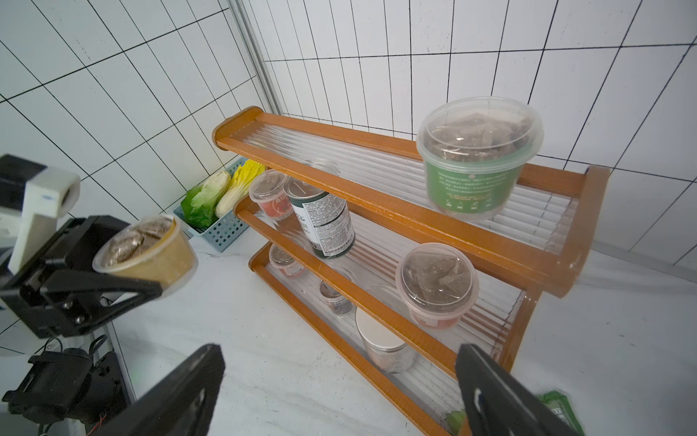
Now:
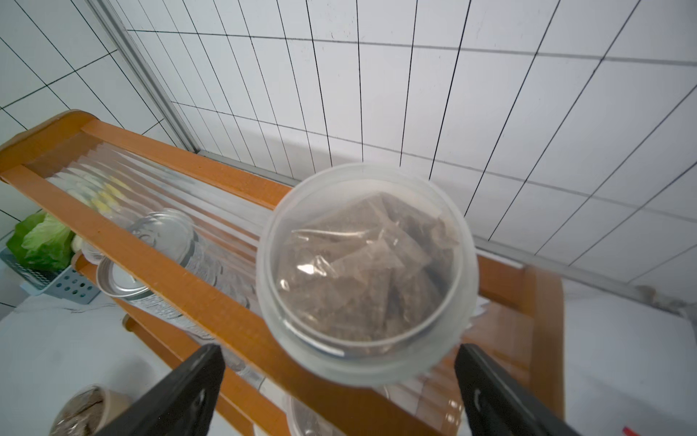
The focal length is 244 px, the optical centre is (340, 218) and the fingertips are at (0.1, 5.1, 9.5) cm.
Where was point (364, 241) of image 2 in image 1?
[478, 126]
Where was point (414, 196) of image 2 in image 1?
[507, 114]
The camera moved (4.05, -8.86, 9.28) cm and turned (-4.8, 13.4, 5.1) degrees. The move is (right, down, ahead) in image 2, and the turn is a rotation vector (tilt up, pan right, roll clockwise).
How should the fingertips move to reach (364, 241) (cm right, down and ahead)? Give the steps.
Match in image 1: (478, 126)
Lens distortion: small, but non-square pixels can throw off triangulation
Depth by eye ≈ 8.5 cm
Right of the camera = (x - centre x) * depth / focal length = (364 - 340) * 8.5 / 244 = 0.8 cm
Down from the camera = (y - centre y) * depth / focal length = (241 - 218) * 8.5 / 244 = 0.8 cm
Offset = (right, down, depth) - fingertips = (0.8, 0.8, 8.5) - (0.1, 5.1, 9.5) = (0.7, -4.3, -1.0) cm
Between the fingers? no
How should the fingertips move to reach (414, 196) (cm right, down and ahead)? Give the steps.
Match in image 1: (507, 114)
Lens distortion: small, but non-square pixels can throw off triangulation
Depth by eye ≈ 9.5 cm
Right of the camera = (x - centre x) * depth / focal length = (414 - 340) * 9.5 / 244 = 2.9 cm
Down from the camera = (y - centre y) * depth / focal length = (196 - 218) * 9.5 / 244 = -0.9 cm
Offset = (right, down, depth) - fingertips = (2.9, -0.9, 9.5) - (0.1, 5.1, 9.5) = (2.8, -6.0, 0.0) cm
Between the fingers? no
